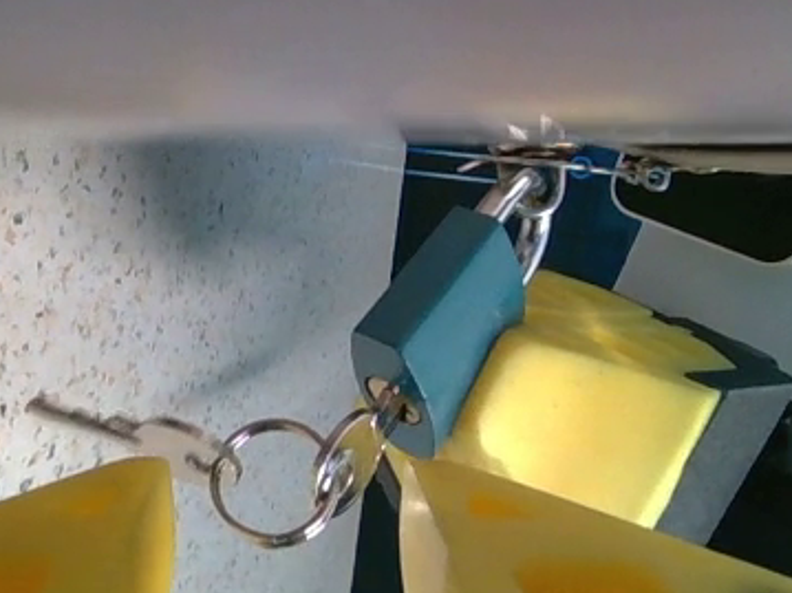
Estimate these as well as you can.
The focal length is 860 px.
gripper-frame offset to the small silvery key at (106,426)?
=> 4.2cm to the left, then 6.7cm down, then 8.2cm forward.
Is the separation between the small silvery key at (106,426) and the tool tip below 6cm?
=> No.
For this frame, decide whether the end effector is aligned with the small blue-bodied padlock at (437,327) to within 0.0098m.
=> No.
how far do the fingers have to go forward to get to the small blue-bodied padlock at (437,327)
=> Around 1.7cm.
